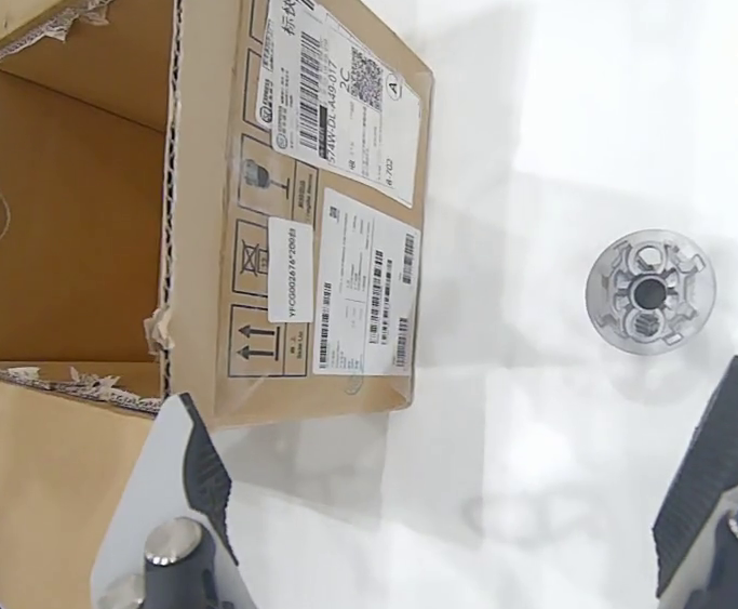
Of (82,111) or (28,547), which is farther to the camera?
(82,111)

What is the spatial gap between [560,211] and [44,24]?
346 millimetres

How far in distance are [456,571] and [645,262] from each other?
232mm

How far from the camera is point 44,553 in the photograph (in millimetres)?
274

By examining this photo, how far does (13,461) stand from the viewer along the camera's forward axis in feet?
1.034

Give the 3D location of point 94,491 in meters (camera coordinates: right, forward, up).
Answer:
(-0.122, 0.256, -0.086)

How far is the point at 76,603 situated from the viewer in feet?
0.816

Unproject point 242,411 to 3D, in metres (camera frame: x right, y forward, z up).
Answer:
(-0.055, 0.243, -0.049)

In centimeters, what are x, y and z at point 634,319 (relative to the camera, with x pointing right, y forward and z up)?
(12.0, 22.2, -0.9)

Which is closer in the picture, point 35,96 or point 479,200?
point 479,200

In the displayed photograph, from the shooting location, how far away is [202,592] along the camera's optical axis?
0.260 ft

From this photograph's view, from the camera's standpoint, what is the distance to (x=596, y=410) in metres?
0.284

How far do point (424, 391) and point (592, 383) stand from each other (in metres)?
0.117

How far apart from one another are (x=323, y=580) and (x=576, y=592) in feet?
0.637

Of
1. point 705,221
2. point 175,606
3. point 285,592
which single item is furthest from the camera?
point 285,592

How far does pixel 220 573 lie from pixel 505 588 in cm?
27.9

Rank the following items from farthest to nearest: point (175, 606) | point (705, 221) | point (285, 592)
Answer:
point (285, 592)
point (705, 221)
point (175, 606)

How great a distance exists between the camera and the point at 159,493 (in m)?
0.099

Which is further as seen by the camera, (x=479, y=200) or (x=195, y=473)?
(x=479, y=200)

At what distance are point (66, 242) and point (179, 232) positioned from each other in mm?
343

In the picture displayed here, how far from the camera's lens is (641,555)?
25.9cm

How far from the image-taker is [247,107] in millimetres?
244

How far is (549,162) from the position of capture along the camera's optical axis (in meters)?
0.316
